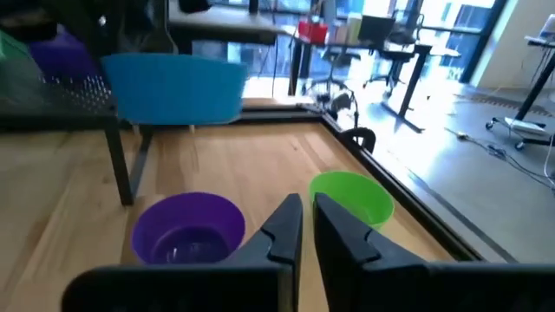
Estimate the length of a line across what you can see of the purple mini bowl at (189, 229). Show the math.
Actual span ≈ 11.8 cm
Opposite edges: (133, 229), (244, 226)
Apparent span = √((244 - 133)² + (229 - 226)²) = 111 px
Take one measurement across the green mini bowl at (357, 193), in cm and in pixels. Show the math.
Actual span ≈ 11.9 cm
Opposite edges: (313, 179), (393, 212)
Apparent span = √((393 - 313)² + (212 - 179)²) = 87 px
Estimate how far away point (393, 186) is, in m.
0.481
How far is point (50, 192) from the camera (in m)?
0.384
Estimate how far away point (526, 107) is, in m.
3.156
